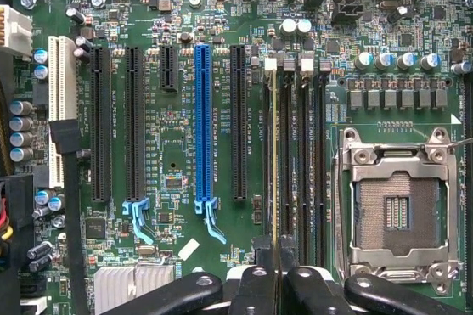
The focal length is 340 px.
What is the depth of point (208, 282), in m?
0.098
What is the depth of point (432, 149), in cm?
20.2
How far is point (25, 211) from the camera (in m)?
0.190
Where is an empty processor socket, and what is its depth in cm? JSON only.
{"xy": [399, 209], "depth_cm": 20.4}
